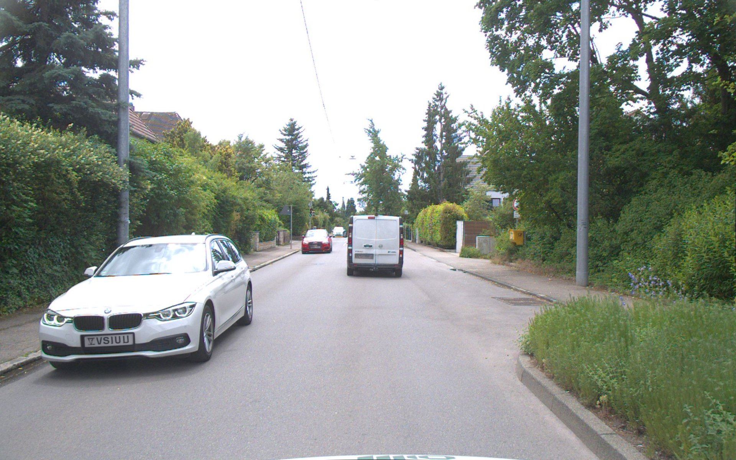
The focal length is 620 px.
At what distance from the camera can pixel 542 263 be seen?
21.1 metres

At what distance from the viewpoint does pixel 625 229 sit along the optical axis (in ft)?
52.1

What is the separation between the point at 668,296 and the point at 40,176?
34.2ft

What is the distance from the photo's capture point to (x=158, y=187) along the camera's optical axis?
18014 mm

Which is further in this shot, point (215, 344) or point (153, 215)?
point (153, 215)

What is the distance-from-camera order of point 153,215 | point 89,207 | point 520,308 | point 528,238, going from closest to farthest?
point 520,308, point 89,207, point 153,215, point 528,238

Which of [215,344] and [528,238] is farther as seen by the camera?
[528,238]

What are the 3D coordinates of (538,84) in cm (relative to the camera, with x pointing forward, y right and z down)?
(1987, 526, -433)

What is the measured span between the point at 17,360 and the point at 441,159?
5898cm

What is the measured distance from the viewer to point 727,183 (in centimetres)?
1435

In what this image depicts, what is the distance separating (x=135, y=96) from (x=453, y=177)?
4967 cm

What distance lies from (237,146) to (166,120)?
7.75 metres

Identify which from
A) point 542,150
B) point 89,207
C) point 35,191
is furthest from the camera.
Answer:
point 542,150

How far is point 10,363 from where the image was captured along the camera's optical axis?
7.21 meters

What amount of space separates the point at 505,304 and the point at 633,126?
8.51 meters

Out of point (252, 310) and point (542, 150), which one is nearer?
point (252, 310)

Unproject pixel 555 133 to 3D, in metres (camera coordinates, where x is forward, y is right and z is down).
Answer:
(22.20, 6.51, -3.18)

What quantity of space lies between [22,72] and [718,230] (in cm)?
1545

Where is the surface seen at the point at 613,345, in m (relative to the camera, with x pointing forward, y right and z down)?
(4.96, 1.92, 0.91)

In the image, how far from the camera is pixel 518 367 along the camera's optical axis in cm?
680

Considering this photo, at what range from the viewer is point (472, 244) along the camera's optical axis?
42.1 metres

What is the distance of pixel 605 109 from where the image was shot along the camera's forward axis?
2103 centimetres

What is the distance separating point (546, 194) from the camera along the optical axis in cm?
2306
